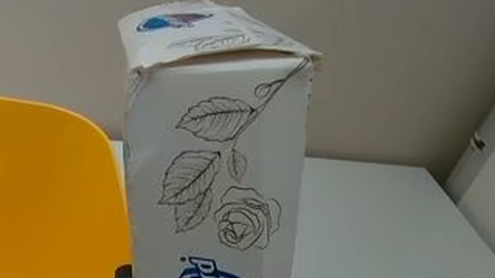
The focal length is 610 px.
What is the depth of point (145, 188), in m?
0.113
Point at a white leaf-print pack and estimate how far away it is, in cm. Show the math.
Location: (216, 208)
Edge pixels: (130, 209), (299, 207)
Span in the image = √((299 - 130)² + (209 - 207)²) = 169 px
Physical span ≈ 3.2 cm
Depth = focal length × physical span / span in the image = 610 × 3.2 / 169 = 11.6 cm
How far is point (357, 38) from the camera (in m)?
0.485
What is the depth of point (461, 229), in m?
0.523
